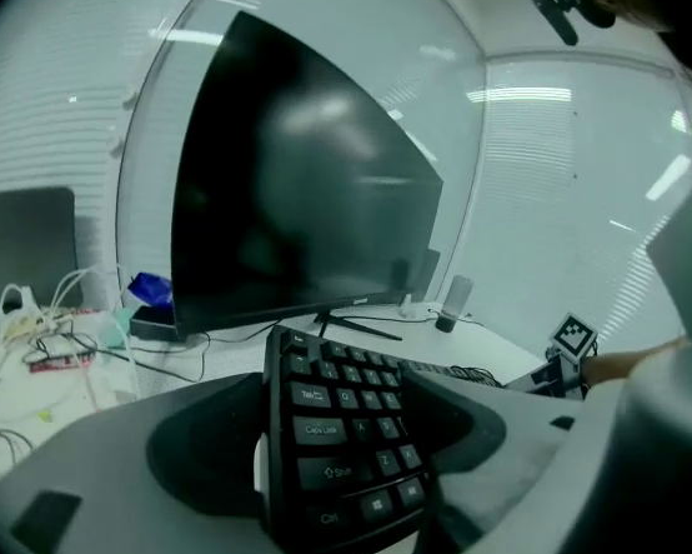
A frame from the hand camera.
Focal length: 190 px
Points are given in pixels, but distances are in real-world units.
- How far is it from the point at x=452, y=143 over to the point at x=226, y=342?
- about 1056mm
- Pick the farther one: the point at x=400, y=287 or the point at x=390, y=312.
- the point at x=390, y=312
- From where this photo was taken, how far away is the point at x=226, y=342?
- about 306mm
